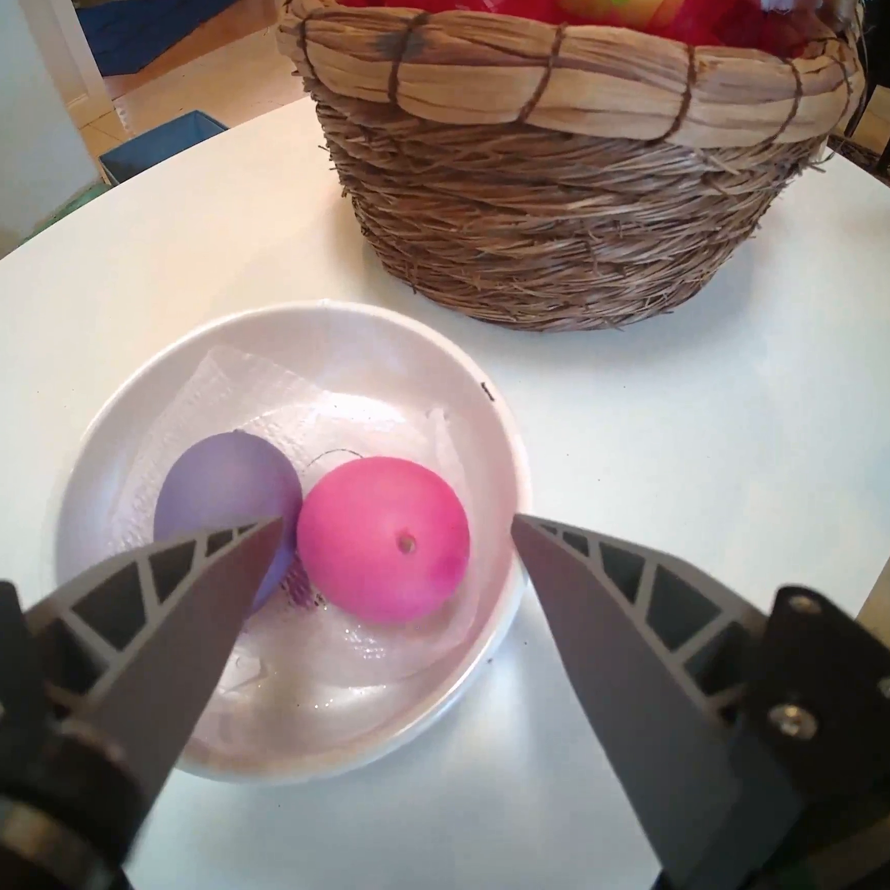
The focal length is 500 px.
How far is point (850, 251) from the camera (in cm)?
24.6
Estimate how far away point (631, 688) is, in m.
0.070
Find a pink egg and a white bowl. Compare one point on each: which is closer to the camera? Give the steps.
Pink egg: at (381, 524), depth ≈ 11.0 cm
White bowl: at (349, 347), depth ≈ 17.6 cm
Compare the depths: 11.0 < 17.6
Closer to the camera: pink egg
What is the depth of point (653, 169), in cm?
13.8
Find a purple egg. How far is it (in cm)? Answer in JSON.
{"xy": [231, 481], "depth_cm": 12.9}
